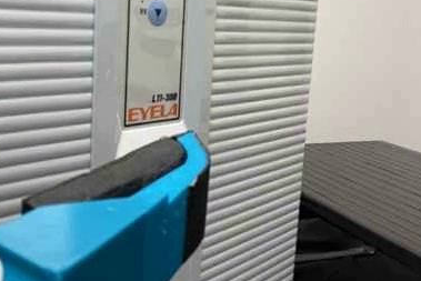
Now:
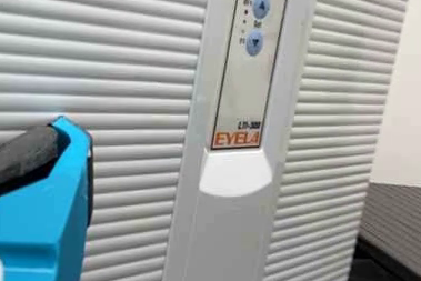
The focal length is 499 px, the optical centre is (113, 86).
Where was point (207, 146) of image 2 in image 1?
[119, 123]
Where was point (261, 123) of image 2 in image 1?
[178, 94]
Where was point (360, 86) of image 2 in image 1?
[281, 47]
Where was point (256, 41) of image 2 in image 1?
[158, 11]
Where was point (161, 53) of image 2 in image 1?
[51, 32]
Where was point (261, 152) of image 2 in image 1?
[181, 124]
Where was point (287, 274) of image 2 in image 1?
[228, 244]
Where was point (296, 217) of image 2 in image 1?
[229, 185]
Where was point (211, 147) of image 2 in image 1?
[124, 124]
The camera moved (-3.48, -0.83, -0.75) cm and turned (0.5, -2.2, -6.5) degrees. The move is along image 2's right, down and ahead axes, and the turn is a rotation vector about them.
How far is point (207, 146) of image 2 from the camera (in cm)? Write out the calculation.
In image 1: (119, 123)
Lens distortion: small
Corrected for the turn = (119, 123) rotated by (-0.5, 2.2, 6.5) degrees = (134, 129)
Parallax in x = 134 - 207 = -73 px
Pixels from centre = 134 - 113 = 21 px
Depth = (focal length × move right - pixels from centre × move ahead) / parallax = (499 × (-3.48) - 21 × (-0.75)) / (-73) = (-1736.52 - (-15.75)) / (-73) = -1720.77 / (-73) = 23.6 cm
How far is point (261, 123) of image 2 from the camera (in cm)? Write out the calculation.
In image 1: (178, 94)
Lens distortion: small
Corrected for the turn = (178, 94) rotated by (-0.5, 2.2, 6.5) degrees = (196, 107)
Parallax in x = 196 - 261 = -65 px
Pixels from centre = 196 - 113 = 83 px
Depth = (focal length × move right - pixels from centre × move ahead) / parallax = (499 × (-3.48) - 83 × (-0.75)) / (-65) = (-1736.52 - (-62.25)) / (-65) = -1674.27 / (-65) = 25.8 cm
